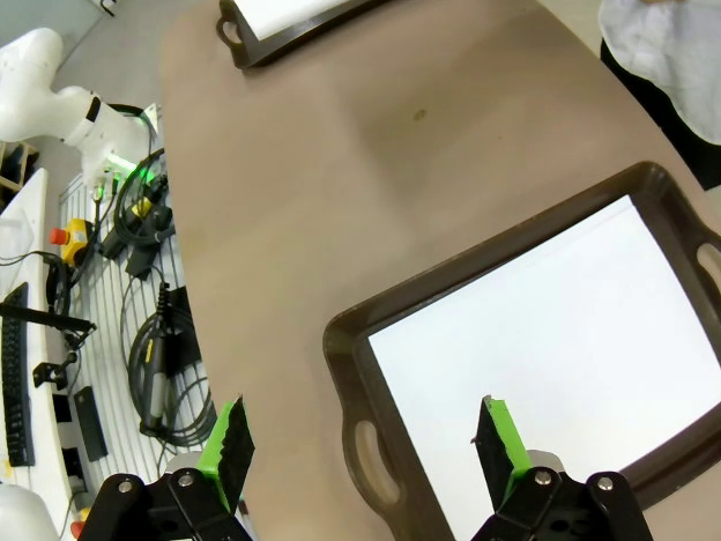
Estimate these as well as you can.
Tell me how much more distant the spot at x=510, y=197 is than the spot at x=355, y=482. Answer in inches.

2.4 inches

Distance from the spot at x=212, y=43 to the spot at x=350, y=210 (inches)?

18.8 inches

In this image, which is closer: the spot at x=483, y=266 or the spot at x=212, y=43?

The spot at x=483, y=266

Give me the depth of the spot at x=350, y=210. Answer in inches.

18.1 inches

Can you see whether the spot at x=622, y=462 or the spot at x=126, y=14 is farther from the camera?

The spot at x=126, y=14

